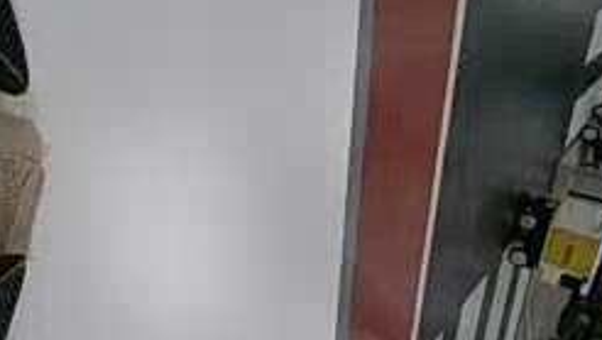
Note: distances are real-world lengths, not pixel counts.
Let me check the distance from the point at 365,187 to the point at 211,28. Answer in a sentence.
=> The actual distance between the point at 365,187 and the point at 211,28 is close to 2258 millimetres.
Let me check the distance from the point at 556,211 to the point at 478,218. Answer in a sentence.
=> The actual distance between the point at 556,211 and the point at 478,218 is close to 1329 millimetres.
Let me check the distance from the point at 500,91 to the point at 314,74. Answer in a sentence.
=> The actual distance between the point at 500,91 and the point at 314,74 is close to 3720 millimetres.
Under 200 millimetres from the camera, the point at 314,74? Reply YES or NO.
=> NO
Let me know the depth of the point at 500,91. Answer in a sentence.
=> Looking through the camera, the point at 500,91 is about 3796 millimetres away.
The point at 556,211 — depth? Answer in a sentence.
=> Seen from the camera, the point at 556,211 lies at a depth of 5139 millimetres.
